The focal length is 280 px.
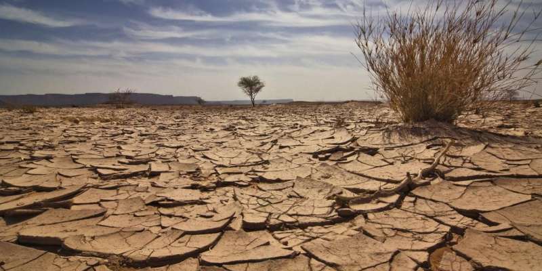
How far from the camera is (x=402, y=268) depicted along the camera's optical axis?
3.49 feet

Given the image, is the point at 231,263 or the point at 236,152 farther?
the point at 236,152

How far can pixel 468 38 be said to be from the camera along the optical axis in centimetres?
283

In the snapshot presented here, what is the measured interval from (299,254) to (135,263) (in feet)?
2.29

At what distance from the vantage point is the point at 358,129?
12.1 ft

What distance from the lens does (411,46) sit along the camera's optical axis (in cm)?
317

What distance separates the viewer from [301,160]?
8.60 feet

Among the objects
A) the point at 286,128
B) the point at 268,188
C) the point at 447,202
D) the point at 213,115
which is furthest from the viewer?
the point at 213,115

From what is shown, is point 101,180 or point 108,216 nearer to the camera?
point 108,216

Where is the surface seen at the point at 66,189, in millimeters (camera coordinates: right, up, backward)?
(-1451, -381, -1958)

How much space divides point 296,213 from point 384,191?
577mm

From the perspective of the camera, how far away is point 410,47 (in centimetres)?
317

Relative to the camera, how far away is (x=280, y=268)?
110cm

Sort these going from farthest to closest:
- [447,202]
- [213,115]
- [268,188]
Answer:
[213,115], [268,188], [447,202]

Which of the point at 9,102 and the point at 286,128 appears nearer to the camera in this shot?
the point at 286,128

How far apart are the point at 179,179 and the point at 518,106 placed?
7.23 metres

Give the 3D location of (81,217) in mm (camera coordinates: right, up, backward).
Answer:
(-1072, -466, -1565)

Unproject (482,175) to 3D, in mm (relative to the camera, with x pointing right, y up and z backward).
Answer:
(1425, -268, -1868)

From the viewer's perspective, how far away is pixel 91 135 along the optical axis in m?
4.20

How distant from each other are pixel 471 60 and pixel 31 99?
78.8m

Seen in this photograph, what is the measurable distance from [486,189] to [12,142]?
494 centimetres

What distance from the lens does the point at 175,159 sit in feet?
9.39

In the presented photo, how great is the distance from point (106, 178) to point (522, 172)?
3.05 m
